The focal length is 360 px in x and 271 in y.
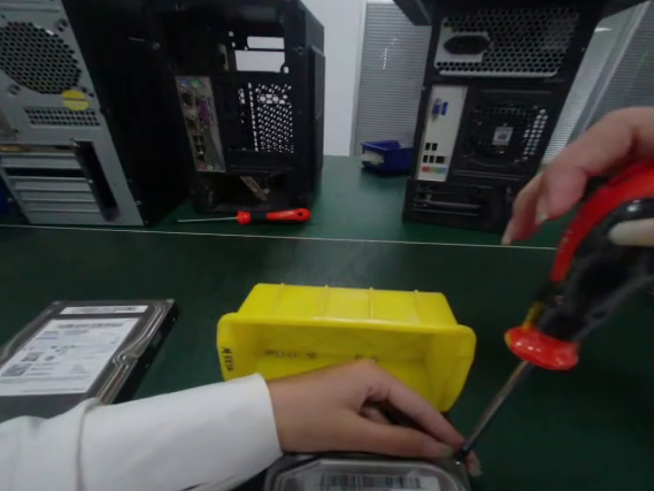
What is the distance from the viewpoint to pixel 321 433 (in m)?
0.18

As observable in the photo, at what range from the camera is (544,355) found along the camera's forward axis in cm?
13.5

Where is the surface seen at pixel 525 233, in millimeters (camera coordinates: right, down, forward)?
(74, -6, 131)

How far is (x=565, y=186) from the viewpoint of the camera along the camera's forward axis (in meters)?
0.10

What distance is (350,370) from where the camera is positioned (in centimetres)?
20.3

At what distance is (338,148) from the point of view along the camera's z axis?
2.96 metres

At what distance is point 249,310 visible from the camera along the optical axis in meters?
0.22

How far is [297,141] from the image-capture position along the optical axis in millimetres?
498

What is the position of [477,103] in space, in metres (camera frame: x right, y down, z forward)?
(0.185, -0.233, 0.429)

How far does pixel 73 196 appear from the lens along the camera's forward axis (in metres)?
0.51

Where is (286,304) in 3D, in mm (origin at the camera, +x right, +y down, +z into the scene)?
(-24, 48, 222)

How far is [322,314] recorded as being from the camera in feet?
0.70
